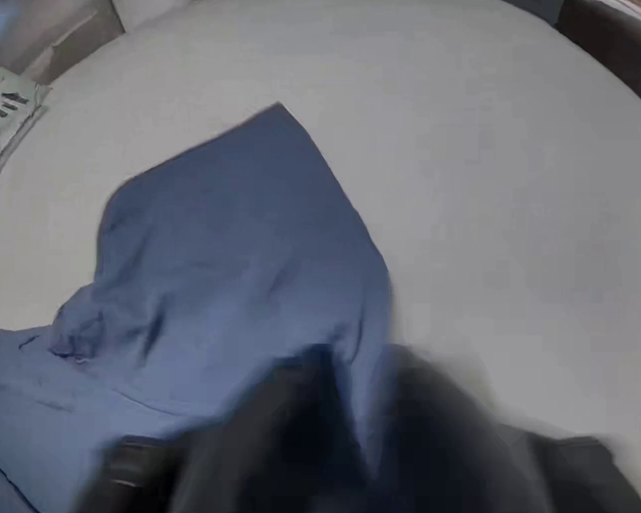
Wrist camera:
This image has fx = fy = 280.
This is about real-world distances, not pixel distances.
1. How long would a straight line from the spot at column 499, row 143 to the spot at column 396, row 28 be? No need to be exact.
237 millimeters
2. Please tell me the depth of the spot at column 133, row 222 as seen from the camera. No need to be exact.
181 millimeters
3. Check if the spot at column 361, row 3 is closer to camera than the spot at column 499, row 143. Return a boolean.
False
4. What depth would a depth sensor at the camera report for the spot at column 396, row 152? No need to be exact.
171 millimeters
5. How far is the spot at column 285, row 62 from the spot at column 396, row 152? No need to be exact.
184 millimeters
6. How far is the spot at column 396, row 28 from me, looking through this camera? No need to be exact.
270 millimeters
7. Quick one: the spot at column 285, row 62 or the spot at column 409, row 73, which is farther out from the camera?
The spot at column 285, row 62
